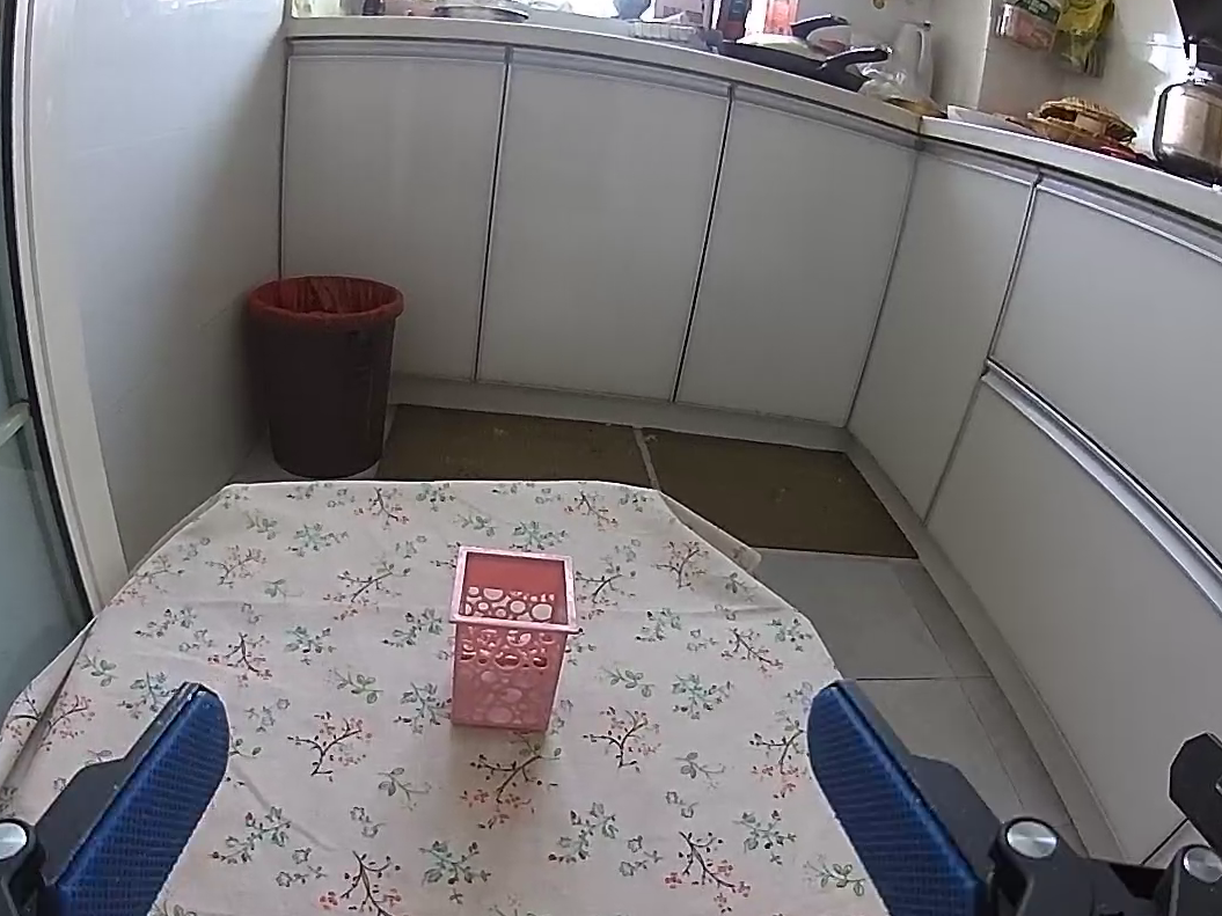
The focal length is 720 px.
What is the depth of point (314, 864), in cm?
36.5
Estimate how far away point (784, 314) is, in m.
1.32
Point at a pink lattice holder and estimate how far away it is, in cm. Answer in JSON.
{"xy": [506, 673], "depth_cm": 44.5}
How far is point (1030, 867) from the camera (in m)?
0.06
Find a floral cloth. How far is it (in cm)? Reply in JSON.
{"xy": [667, 804], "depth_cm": 43.2}
